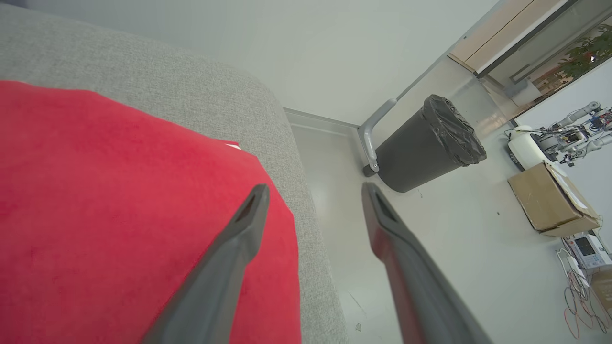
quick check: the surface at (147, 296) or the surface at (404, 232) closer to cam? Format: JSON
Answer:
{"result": "surface at (404, 232)"}
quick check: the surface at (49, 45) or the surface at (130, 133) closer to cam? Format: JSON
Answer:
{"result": "surface at (130, 133)"}
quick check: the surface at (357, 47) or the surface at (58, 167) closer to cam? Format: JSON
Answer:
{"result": "surface at (58, 167)"}
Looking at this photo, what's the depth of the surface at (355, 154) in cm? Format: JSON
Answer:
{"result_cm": 101}
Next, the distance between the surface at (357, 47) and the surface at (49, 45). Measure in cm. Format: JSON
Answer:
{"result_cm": 62}
